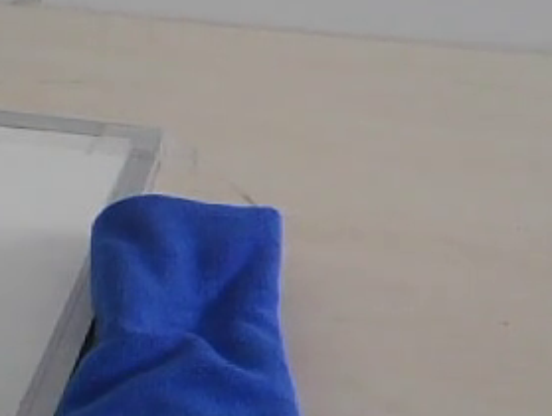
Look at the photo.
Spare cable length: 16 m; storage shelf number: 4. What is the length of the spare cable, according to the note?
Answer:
The spare cable is 16 m long.
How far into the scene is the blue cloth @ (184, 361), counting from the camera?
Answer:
34.4cm
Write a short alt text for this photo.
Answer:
A bright blue piece of fabric rests over the edge of a grey-framed white panel on a pale beige surface.
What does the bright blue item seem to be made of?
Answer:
It seems to be made of soft fabric.
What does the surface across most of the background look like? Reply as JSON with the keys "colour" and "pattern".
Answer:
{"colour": "pale beige", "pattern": "mostly plain"}
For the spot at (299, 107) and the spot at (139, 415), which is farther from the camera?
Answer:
the spot at (299, 107)
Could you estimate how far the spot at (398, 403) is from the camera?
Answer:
38.3cm
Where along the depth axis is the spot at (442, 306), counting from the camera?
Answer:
43.6cm
